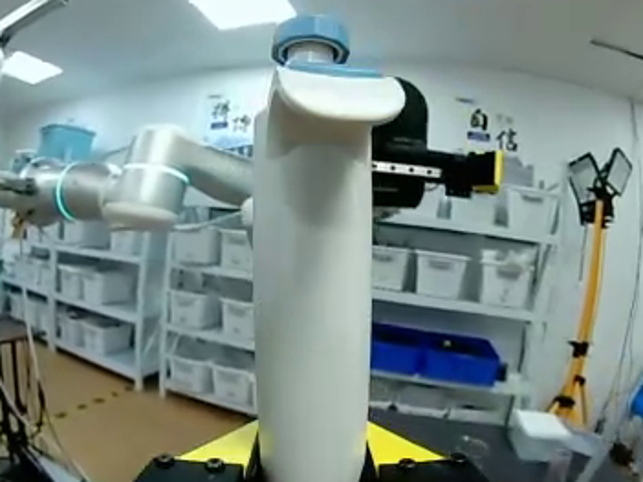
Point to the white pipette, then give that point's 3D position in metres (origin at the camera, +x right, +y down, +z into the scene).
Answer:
(308, 316), at (-0.003, 0.015, 0.077)

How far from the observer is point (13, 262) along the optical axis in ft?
10.314

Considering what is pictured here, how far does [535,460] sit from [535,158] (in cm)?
226.7

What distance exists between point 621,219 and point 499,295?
1.270 meters

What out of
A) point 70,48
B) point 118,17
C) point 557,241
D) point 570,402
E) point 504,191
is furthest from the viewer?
point 70,48

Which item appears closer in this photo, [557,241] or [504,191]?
[557,241]

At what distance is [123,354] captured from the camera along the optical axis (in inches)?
108.00

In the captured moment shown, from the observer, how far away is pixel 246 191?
0.714m

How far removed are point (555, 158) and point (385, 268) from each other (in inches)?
58.88

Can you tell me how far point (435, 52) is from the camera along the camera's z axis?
97.08 inches

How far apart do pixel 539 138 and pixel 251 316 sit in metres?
2.272

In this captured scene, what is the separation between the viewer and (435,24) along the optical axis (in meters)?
2.132

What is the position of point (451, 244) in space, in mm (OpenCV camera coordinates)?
(815, 11, 2340)

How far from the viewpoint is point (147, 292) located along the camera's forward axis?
2659 mm

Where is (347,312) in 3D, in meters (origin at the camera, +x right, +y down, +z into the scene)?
(0.005, 0.014, 0.077)

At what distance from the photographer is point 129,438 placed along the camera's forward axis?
1727 millimetres

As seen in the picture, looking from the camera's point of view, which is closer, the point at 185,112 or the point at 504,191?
the point at 504,191

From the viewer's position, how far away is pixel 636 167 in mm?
2103
